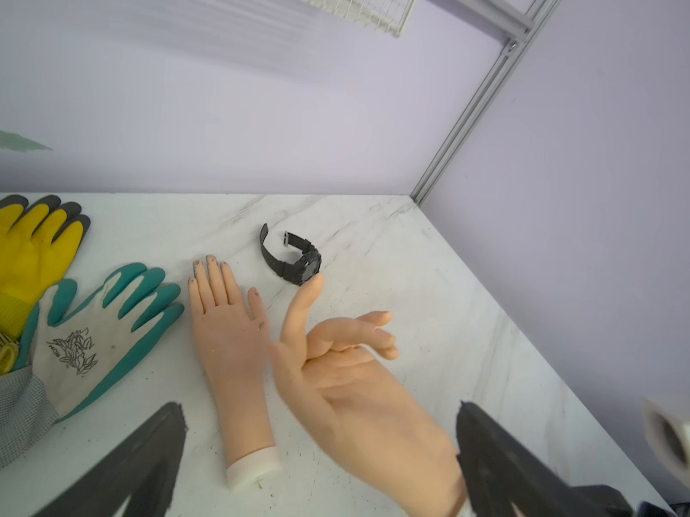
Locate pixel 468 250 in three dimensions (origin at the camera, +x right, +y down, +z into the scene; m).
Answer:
(0.312, -0.021, 0.773)

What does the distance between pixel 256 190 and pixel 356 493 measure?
49.4 centimetres

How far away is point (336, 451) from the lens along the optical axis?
0.153 meters

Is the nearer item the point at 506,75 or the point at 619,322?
the point at 619,322

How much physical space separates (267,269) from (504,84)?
63.9 cm

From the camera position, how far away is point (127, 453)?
0.068 m

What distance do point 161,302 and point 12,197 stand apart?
22.7cm

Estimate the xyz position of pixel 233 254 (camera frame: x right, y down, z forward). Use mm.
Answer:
(-174, -6, 440)

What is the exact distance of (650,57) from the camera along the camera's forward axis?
0.494 meters

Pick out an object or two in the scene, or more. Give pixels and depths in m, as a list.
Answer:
- yellow glove (1,259): 0.281 m
- teal glove (95,331): 0.280 m

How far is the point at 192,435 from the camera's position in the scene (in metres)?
0.280

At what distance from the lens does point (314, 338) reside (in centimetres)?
19.9

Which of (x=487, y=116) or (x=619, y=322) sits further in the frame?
(x=487, y=116)

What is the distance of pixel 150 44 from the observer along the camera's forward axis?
0.345 meters

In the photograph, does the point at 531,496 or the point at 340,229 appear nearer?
the point at 531,496

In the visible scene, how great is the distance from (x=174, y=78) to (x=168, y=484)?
46.0 centimetres

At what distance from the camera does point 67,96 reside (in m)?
0.337

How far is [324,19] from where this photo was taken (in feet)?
1.393
